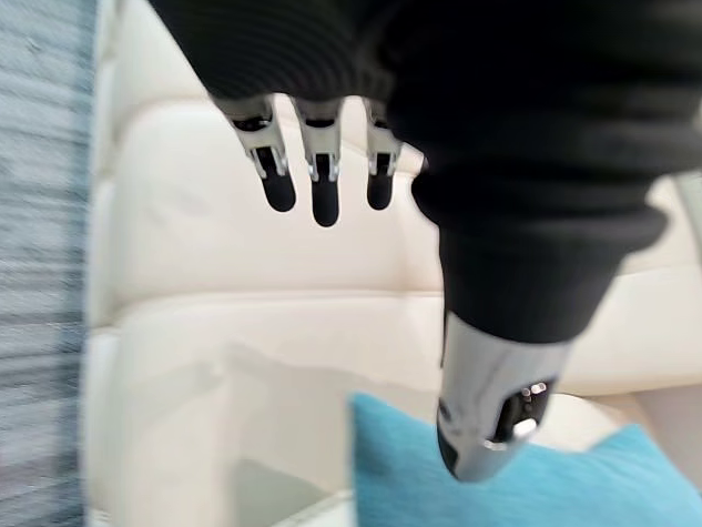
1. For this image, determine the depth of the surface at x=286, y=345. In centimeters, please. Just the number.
30.6
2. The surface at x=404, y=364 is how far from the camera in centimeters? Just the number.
39.5
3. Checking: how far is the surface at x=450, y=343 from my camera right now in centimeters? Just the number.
7.7
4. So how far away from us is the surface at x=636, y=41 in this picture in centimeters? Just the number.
4.1
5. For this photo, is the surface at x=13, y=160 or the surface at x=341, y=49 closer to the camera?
surface at x=341, y=49
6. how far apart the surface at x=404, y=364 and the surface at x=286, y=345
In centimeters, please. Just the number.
15.8
